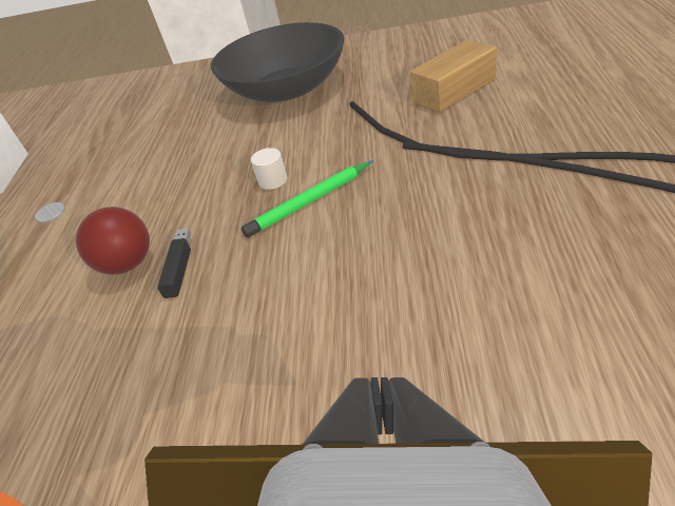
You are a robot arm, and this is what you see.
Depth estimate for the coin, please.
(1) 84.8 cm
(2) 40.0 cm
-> 2
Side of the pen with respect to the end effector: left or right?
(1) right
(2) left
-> 2
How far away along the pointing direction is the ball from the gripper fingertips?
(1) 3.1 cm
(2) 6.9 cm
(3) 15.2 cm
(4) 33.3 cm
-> 3
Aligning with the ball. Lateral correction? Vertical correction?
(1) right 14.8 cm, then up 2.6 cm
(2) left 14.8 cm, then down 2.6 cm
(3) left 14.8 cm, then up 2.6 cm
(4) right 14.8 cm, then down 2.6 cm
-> 3
